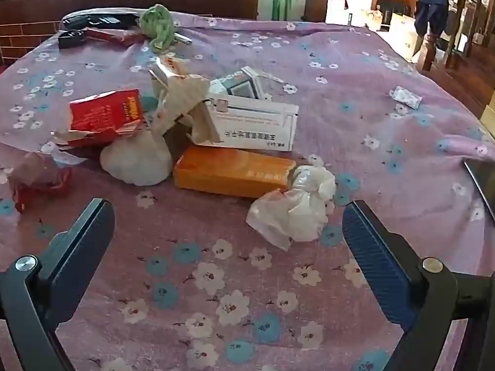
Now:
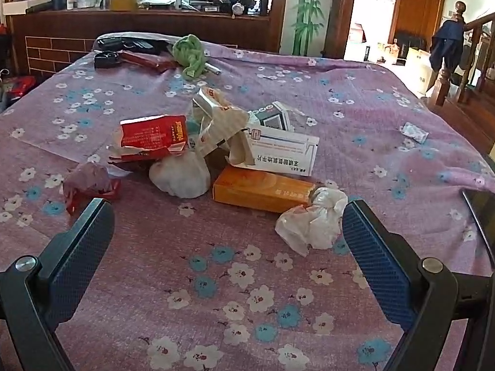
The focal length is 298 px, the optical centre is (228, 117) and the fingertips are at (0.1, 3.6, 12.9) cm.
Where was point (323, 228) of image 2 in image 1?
[305, 217]
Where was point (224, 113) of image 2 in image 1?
[181, 83]
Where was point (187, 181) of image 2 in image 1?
[143, 165]
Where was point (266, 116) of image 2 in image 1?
[233, 84]
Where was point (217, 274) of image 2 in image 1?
[180, 278]
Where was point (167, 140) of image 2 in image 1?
[120, 119]
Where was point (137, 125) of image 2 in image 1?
[87, 105]
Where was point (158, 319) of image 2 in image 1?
[111, 336]
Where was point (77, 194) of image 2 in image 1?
[23, 190]
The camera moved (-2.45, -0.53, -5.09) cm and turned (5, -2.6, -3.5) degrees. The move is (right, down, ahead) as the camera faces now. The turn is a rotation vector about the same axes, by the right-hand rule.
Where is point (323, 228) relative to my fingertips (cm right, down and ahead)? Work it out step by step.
Same point in image 1: (305, 217)
Lens distortion: too large to triangulate
Depth by eye ~ 24.4 cm
Right of the camera ~ 8.5 cm
Down from the camera ~ 9.9 cm
From the fingertips = (right, down, depth) - fingertips = (8.5, 9.9, 24.4) - (0.1, 3.6, 12.9) = (8.4, 6.3, 11.5) cm
Between the fingers? no
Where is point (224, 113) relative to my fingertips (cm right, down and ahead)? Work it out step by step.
Same point in image 1: (181, 83)
Lens distortion: small
Without the rotation = (181, 83) rotated by (-5, 2.6, 3.5) degrees = (196, 107)
Disparity in x = 196 - 224 = -28 px
Pixels from centre = 196 - 228 = -32 px
Depth = (focal length * move right - pixels from centre * move ahead) / disparity = (298 * (-2.45) - (-32) * (-5.09)) / (-28) = (-730.1 - 162.88) / (-28) = -892.98 / (-28) = 31.9 cm
Right of the camera = (x - centre x) * depth / focal length = (224 - 228) * 31.9 / 298 = -0.4 cm
Down from the camera = (y - centre y) * depth / focal length = (113 - 117) * 31.9 / 298 = -0.4 cm
From the fingertips = (right, down, depth) - fingertips = (-0.4, -0.4, 31.9) - (0.1, 3.6, 12.9) = (-0.5, -4.0, 19.0) cm
Between the fingers? no
